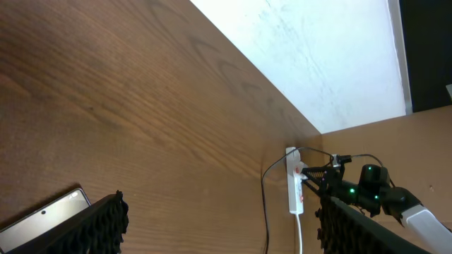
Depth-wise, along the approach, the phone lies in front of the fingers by 78 mm.
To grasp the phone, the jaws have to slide left.
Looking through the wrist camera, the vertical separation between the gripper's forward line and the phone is 112 mm down.
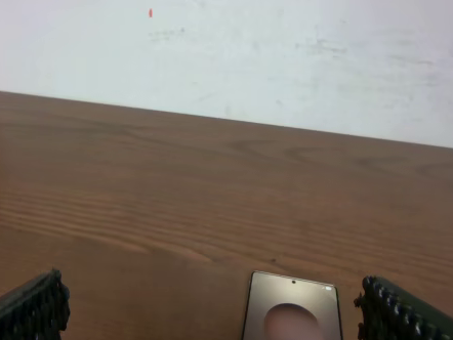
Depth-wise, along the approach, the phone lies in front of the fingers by 119 mm.
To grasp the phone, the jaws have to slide right.
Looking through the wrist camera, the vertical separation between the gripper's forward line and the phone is 154 mm down.
